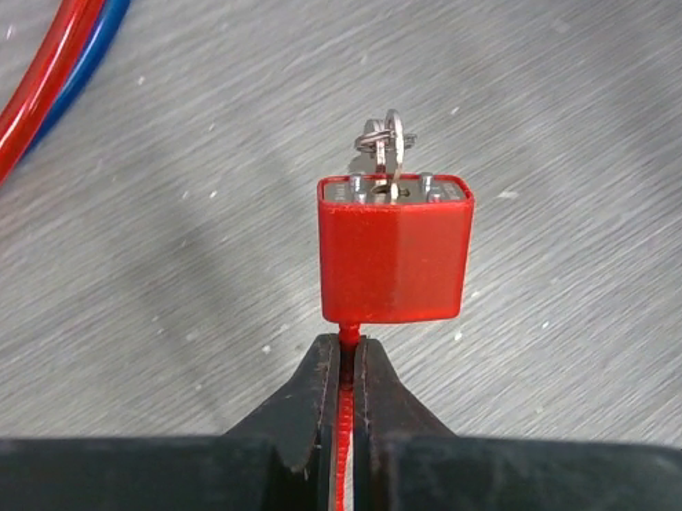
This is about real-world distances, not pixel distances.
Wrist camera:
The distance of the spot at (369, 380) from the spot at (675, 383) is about 0.267 metres.
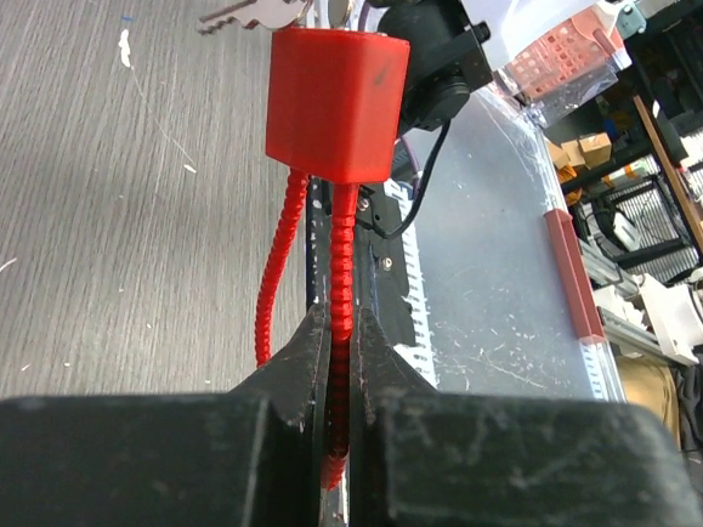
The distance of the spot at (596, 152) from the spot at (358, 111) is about 4.201 metres.
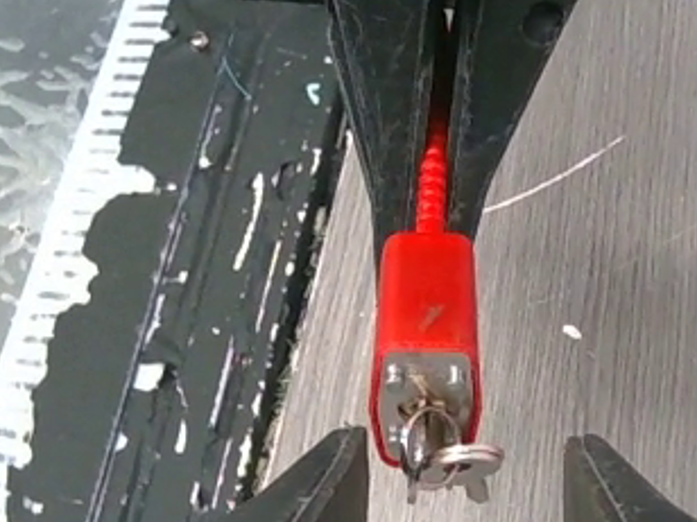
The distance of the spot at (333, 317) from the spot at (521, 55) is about 0.231 metres.
